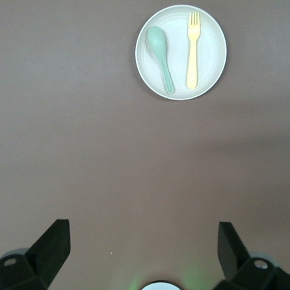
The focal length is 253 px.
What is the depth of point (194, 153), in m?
0.621
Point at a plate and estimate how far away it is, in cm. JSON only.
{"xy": [213, 53], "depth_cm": 56.7}
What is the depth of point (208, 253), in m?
0.680
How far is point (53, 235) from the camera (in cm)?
13.1
